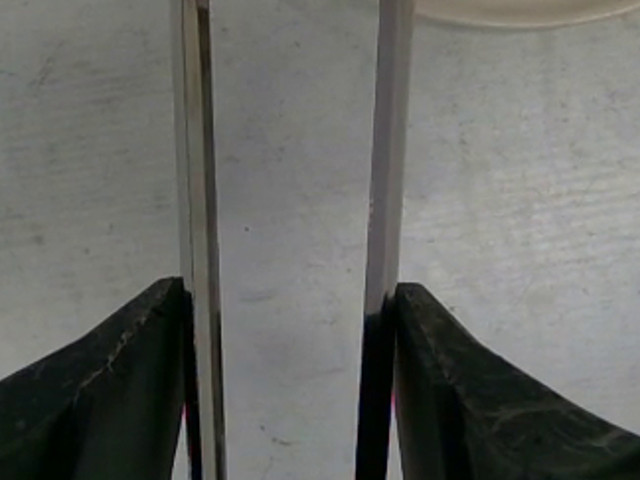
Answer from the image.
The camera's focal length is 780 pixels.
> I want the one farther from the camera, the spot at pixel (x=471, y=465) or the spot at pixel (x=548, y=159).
The spot at pixel (x=548, y=159)
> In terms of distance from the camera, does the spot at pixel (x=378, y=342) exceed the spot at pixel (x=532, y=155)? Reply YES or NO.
NO
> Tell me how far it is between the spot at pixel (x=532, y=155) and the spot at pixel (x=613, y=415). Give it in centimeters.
Roughly 9.4 centimeters
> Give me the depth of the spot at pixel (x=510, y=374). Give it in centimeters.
Roughly 9.7 centimeters
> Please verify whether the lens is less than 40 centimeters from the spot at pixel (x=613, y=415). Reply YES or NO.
YES
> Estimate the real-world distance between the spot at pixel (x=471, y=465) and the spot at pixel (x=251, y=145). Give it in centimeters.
Roughly 17.4 centimeters
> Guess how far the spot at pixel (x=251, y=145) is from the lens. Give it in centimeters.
Roughly 23.5 centimeters
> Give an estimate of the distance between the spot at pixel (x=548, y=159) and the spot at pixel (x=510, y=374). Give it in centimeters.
Roughly 14.8 centimeters
